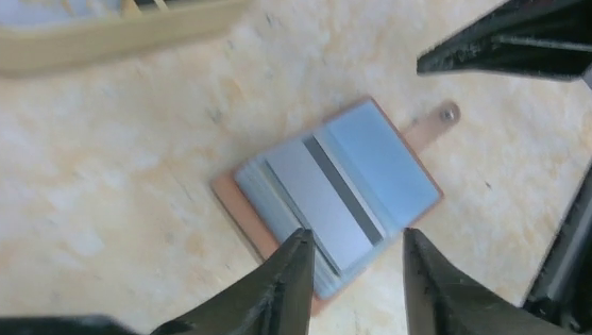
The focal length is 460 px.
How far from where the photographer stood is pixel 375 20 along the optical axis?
1.385 feet

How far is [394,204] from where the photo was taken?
329mm

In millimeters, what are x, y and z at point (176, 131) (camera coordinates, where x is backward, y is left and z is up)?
(-298, 73, 22)

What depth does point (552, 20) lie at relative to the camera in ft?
0.602

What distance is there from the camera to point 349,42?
0.396m

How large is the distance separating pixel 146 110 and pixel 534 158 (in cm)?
36.6

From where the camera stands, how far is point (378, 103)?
38.1 centimetres

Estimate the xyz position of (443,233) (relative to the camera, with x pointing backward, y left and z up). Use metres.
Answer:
(-0.354, -0.118, -0.053)

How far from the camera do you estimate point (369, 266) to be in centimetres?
31.4

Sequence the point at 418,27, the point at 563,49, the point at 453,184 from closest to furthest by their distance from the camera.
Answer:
the point at 563,49 → the point at 453,184 → the point at 418,27

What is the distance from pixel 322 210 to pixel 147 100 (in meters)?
0.128

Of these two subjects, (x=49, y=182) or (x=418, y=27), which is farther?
(x=418, y=27)

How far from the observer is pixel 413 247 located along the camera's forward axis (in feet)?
0.406

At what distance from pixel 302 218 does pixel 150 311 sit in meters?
0.097

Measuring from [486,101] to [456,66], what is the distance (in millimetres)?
270

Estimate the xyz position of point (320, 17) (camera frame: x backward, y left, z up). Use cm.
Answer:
(-39.2, -2.2, 12.6)

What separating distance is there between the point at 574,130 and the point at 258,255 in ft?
1.369

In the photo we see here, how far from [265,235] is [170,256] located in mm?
55

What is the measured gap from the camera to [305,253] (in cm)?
12.4

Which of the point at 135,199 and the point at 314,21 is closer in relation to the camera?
the point at 135,199

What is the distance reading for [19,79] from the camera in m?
0.273

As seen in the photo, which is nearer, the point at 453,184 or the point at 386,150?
the point at 386,150

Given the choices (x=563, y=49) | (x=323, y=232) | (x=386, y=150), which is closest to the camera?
(x=563, y=49)
